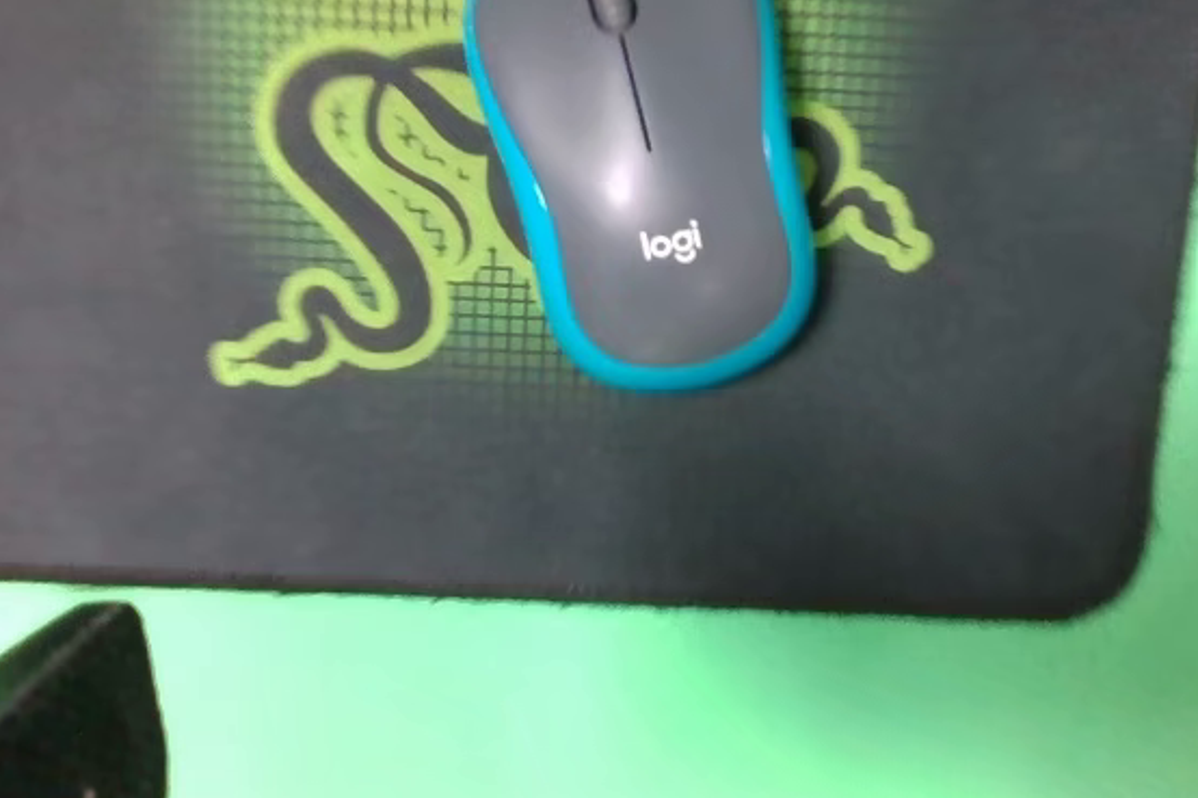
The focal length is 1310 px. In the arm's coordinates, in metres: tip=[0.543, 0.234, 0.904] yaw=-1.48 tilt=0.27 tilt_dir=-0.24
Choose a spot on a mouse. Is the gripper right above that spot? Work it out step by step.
Mouse: at (619, 18)
Where the gripper would land: (593, 394)
Gap right in the image ≈ 0.004 m
Gap up in the image ≈ 0.075 m
Image right, in the arm's axes = (cos(yaw), sin(yaw)) = (cos(-1.48), sin(-1.48)) = (0.091, -0.996)
Image up, in the arm's axes = (-sin(yaw), cos(yaw)) = (0.996, 0.091)
Move = gap right * image right + gap up * image up = 0.004 * (0.091, -0.996) + 0.075 * (0.996, 0.091) = (0.075, 0.003) m
Target = tip + move = (0.543, 0.234) + (0.075, 0.003) = (0.618, 0.237) m
Length of the move = sqrt(0.075^2 + 0.003^2) = 0.075 m
Lined up (within 0.02 m)? 0.075 >= 0.02, so no
